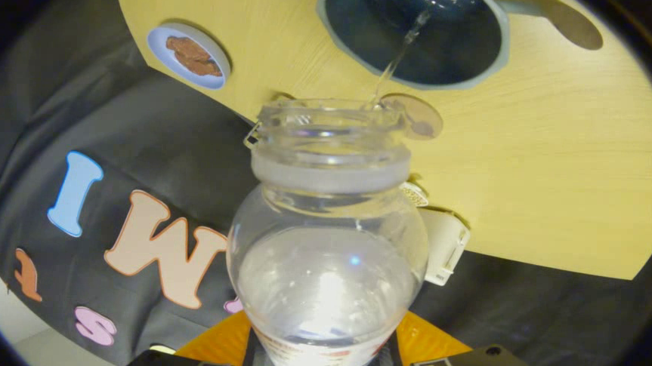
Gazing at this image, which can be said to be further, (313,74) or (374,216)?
(313,74)

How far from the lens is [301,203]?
0.07 metres

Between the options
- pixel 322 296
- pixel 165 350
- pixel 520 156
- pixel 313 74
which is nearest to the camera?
pixel 322 296

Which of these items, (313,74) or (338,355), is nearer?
(338,355)

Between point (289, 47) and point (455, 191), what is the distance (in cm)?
38.6

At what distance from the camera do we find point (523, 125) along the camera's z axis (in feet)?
0.63

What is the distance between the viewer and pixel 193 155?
66.0 cm

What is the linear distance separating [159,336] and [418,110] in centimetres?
109.4

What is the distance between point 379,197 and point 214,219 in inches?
28.39

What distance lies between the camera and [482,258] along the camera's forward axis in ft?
2.45

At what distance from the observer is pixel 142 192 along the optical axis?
0.60 meters

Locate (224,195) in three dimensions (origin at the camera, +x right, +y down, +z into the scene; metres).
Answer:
(-0.303, 0.039, 0.700)

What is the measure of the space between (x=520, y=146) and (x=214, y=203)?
0.74 m

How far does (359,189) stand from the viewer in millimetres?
65

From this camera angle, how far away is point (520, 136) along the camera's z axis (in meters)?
0.21

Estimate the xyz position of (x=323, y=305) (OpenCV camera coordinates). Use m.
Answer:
(-0.001, 0.041, 0.065)

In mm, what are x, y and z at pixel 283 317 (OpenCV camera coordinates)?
(-13, 48, 66)

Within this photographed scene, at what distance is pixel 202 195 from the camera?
67.5cm

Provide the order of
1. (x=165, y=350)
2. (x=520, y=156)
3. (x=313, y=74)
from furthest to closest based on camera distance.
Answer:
(x=165, y=350)
(x=313, y=74)
(x=520, y=156)

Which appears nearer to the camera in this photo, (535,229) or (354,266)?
(354,266)

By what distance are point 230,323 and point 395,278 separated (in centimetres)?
8.7

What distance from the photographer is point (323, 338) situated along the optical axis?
0.212ft

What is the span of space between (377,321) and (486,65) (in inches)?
5.01
